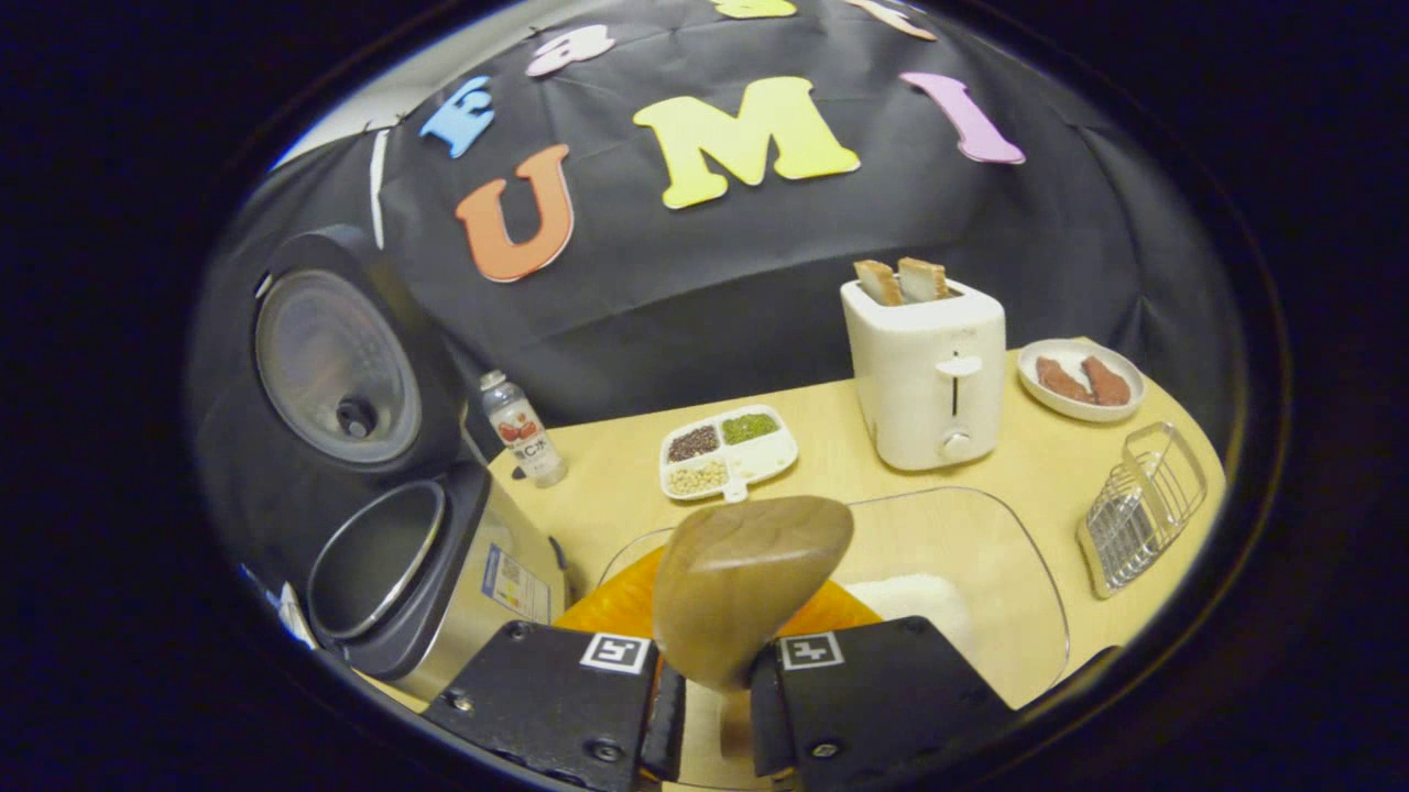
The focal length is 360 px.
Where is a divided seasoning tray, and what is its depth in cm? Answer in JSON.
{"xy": [721, 465], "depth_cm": 37.7}
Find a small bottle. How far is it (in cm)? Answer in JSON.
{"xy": [511, 414], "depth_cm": 40.2}
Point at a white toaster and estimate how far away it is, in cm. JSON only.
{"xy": [927, 344], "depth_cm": 22.3}
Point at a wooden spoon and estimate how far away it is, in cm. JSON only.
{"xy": [755, 551], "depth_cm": 5.7}
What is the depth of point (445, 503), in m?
0.156
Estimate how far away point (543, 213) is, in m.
0.539
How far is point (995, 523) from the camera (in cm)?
19.9
